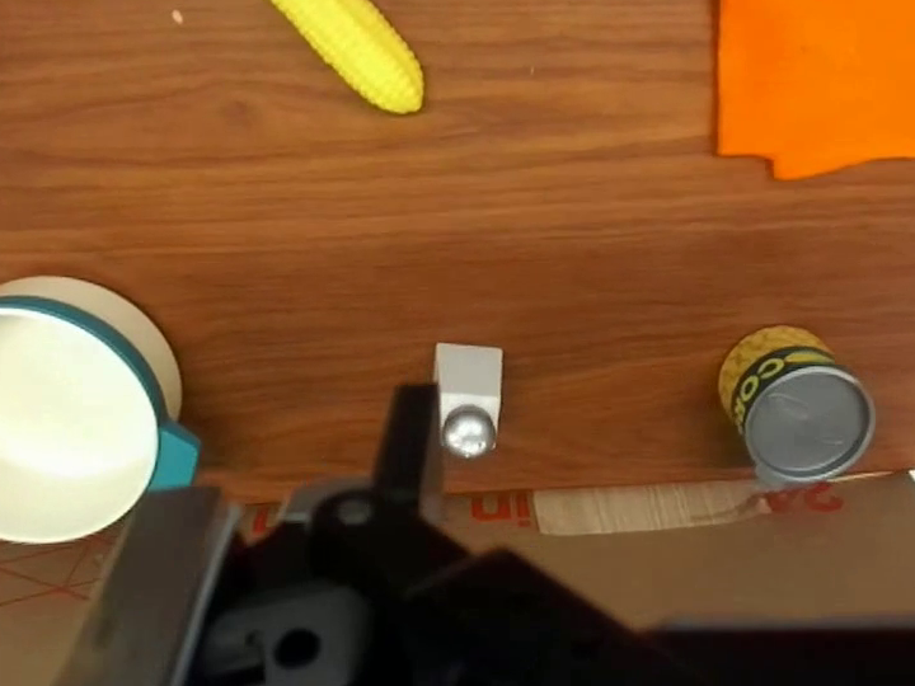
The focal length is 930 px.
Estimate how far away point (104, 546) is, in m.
0.51
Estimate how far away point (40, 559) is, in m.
0.51
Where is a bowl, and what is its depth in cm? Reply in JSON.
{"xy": [144, 346], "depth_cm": 45.1}
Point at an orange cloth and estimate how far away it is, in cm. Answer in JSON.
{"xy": [878, 9], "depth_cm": 43.7}
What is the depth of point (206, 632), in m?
0.10
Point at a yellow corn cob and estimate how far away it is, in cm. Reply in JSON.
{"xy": [346, 29], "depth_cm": 40.9}
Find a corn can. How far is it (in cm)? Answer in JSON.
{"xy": [807, 423], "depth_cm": 45.8}
